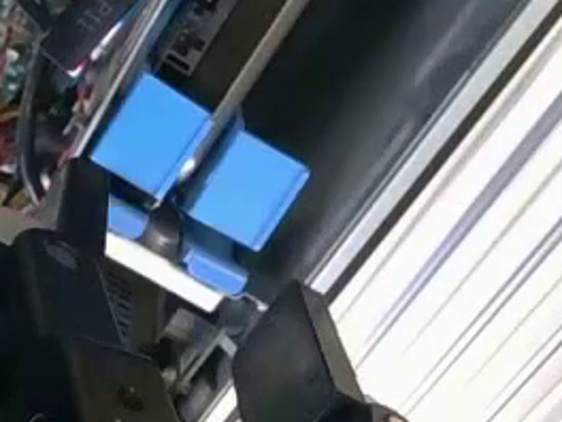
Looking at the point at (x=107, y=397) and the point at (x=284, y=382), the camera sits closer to the point at (x=107, y=397).
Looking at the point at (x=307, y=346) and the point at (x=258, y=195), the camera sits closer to the point at (x=307, y=346).
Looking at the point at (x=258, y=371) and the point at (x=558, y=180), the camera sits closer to the point at (x=258, y=371).
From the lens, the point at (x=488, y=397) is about eighteen inches away.
